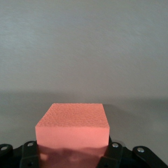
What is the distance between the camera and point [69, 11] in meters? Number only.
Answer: 0.171
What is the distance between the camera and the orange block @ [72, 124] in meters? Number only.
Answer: 0.118
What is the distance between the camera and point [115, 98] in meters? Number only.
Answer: 0.181
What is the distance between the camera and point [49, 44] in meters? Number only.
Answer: 0.176
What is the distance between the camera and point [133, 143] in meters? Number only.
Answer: 0.188
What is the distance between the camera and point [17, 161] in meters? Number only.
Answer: 0.103
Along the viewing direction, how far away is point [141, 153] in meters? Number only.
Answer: 0.101
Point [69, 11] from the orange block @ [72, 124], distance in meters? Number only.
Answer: 0.137
